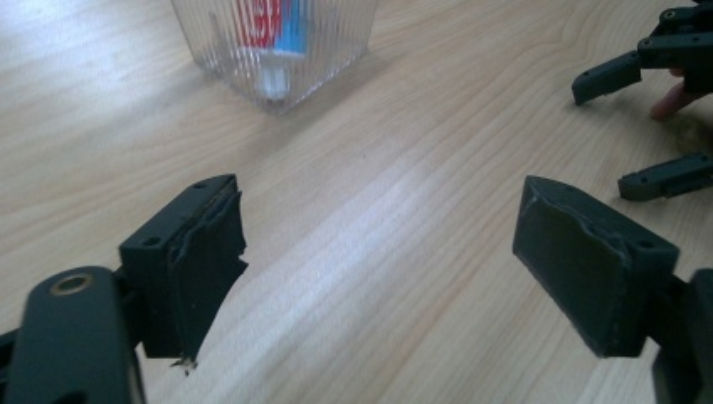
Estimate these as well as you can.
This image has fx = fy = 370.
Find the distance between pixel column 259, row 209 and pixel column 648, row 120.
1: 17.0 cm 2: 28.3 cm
2
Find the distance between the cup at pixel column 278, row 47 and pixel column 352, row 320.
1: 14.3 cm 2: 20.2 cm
1
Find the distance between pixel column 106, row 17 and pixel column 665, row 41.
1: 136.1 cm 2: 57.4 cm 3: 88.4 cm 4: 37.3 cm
4
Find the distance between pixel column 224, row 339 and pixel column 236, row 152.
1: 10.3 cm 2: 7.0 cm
1
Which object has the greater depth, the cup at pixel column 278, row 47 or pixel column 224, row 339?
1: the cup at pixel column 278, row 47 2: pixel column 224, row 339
1
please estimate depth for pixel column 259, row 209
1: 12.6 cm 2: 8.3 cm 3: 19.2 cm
3
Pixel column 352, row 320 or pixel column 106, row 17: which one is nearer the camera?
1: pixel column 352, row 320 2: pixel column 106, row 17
1
